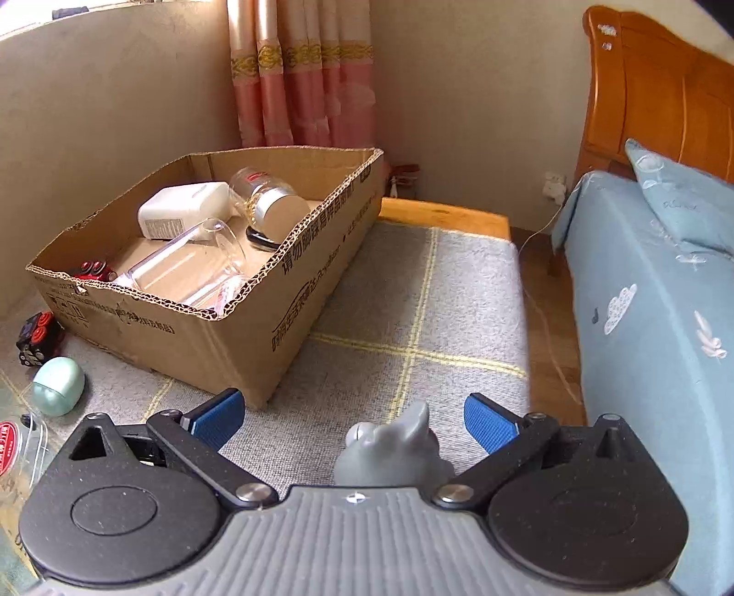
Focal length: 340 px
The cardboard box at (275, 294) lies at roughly 16.8 cm from the camera.
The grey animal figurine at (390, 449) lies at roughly 11.8 cm from the camera.
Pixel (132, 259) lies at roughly 28.1 cm from the camera.
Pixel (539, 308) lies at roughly 98.1 cm from the camera.
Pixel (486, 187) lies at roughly 117.8 cm from the camera.
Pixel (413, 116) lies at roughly 108.4 cm from the camera.
